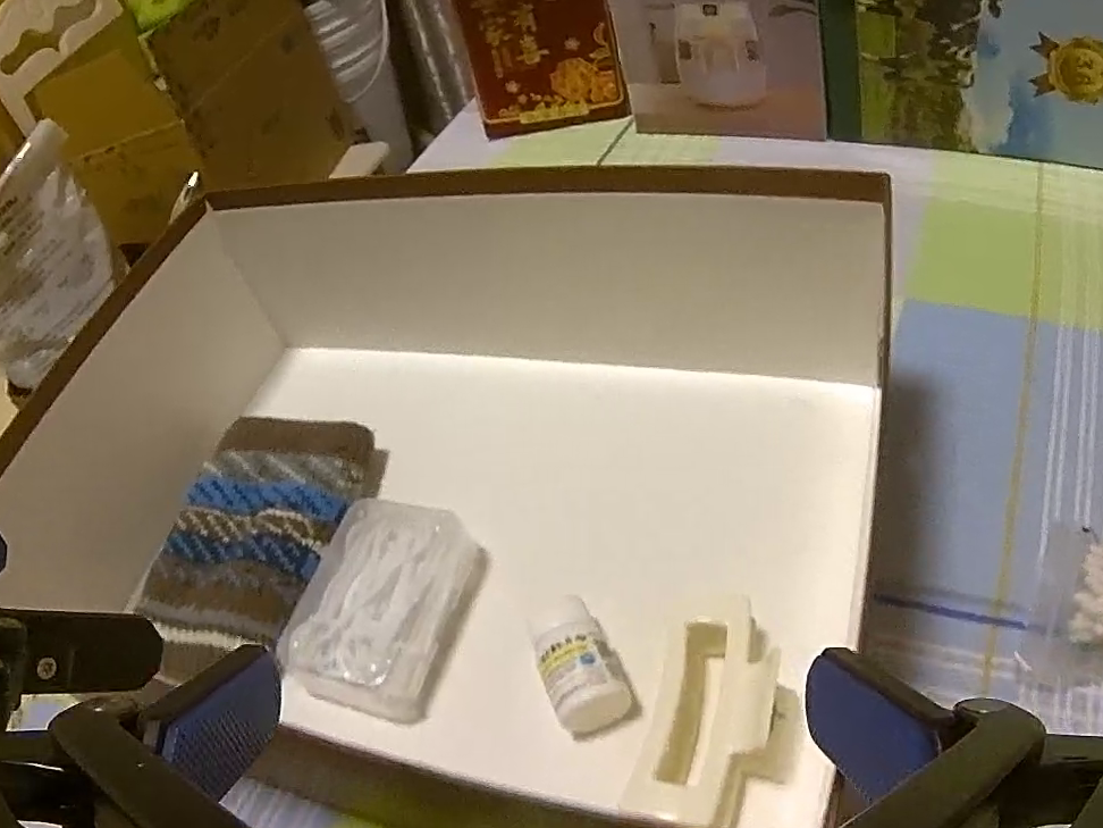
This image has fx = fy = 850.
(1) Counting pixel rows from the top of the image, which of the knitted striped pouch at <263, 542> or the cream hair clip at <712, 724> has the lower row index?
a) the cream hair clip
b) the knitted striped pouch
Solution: b) the knitted striped pouch
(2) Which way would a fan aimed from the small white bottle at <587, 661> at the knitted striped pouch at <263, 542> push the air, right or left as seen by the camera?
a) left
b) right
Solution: a) left
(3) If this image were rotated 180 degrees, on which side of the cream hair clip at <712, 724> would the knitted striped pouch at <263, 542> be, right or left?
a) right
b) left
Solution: a) right
